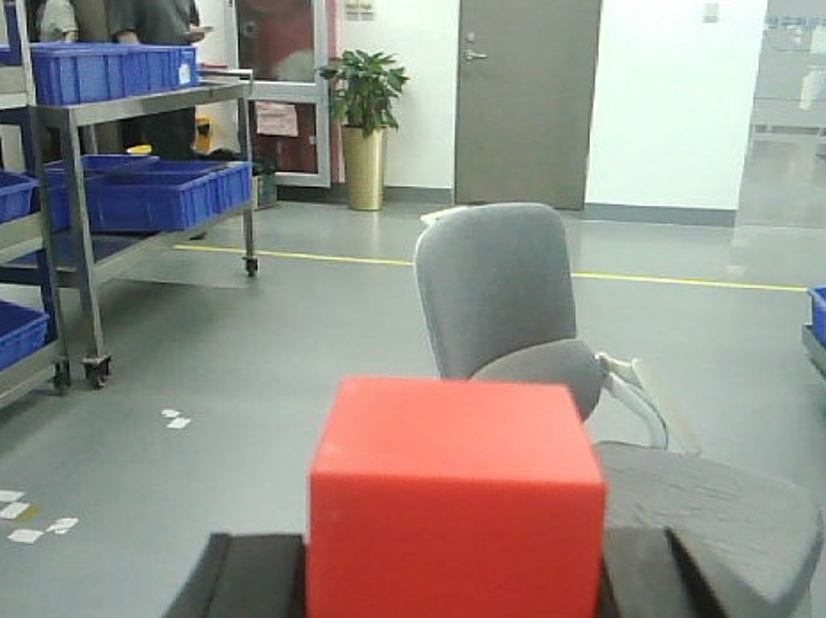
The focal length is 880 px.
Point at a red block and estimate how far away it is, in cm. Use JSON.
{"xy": [455, 537], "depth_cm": 9.4}
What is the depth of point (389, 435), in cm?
9.8
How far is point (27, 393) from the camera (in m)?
2.695
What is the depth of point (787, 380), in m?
2.906
